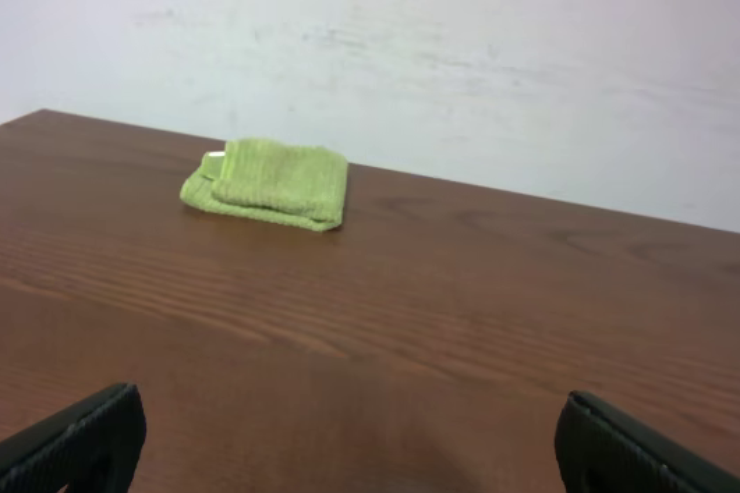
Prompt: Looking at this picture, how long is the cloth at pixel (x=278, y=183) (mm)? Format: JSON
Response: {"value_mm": 159}

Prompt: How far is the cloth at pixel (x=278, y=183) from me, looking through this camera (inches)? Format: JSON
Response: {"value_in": 18.9}

